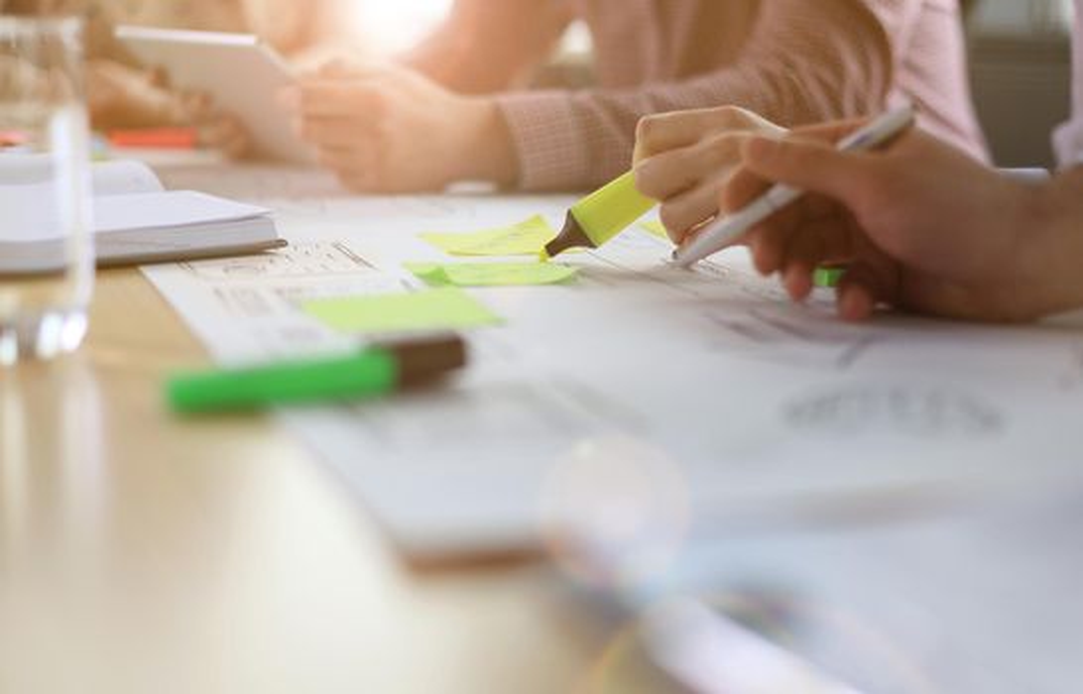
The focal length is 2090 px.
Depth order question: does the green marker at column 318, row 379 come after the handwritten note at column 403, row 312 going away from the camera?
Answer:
Nope
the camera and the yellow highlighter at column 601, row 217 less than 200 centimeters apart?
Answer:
Yep
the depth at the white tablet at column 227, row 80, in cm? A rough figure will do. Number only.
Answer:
170
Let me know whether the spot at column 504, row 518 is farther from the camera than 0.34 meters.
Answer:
Yep
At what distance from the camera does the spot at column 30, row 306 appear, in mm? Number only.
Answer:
823
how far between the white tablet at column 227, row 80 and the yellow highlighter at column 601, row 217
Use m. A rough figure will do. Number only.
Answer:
0.72
